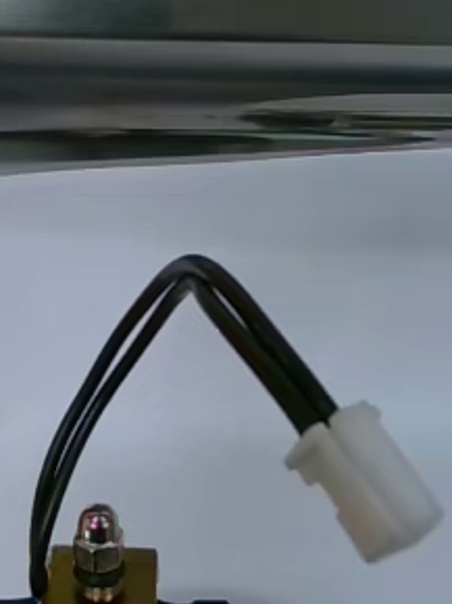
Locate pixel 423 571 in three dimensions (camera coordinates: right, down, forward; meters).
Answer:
(0.040, 0.055, 0.181)

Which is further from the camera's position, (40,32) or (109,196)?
(109,196)

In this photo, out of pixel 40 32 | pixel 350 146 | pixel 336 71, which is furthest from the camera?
pixel 350 146

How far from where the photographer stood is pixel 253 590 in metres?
0.176

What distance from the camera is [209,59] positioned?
0.120 metres

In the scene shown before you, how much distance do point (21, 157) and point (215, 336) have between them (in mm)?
49

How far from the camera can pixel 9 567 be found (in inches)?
6.51

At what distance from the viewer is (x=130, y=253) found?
0.150m

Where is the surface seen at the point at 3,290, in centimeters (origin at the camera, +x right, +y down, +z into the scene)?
(-4.1, -0.2, 14.7)

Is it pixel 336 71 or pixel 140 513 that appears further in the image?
pixel 140 513

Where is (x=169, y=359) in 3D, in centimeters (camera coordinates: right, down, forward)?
(-1.1, 1.1, 15.7)

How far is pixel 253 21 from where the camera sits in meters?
0.112

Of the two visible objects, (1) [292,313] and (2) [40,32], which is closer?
(2) [40,32]

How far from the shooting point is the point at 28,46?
0.112 meters

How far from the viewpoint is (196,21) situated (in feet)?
0.363

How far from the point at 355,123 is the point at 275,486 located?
73 mm

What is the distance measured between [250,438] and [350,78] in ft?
0.238

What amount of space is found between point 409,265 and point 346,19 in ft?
0.193

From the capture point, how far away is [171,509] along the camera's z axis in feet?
0.549

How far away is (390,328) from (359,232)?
0.020m

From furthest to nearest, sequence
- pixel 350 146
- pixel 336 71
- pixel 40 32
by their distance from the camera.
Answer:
pixel 350 146, pixel 336 71, pixel 40 32

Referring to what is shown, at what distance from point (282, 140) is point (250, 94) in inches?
0.62

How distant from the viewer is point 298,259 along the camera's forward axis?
0.512 feet
